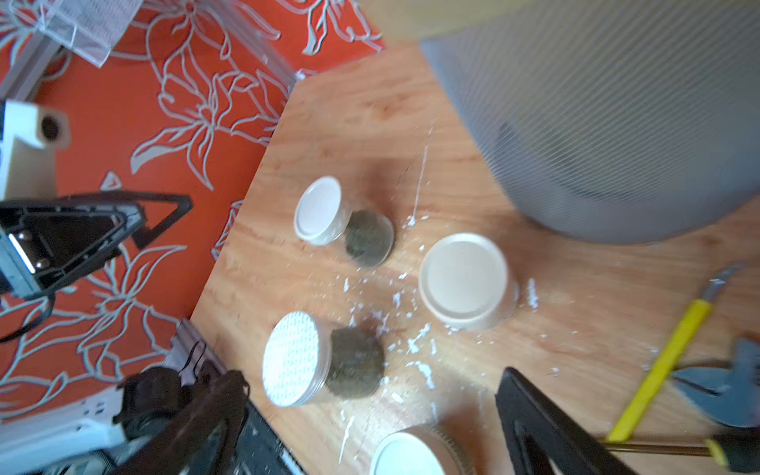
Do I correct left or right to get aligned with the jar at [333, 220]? left
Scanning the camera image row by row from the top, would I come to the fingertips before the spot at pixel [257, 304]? no
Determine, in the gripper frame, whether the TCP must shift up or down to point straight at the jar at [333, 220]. down
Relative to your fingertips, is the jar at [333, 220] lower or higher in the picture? higher
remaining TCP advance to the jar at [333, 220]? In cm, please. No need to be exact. around 22 cm
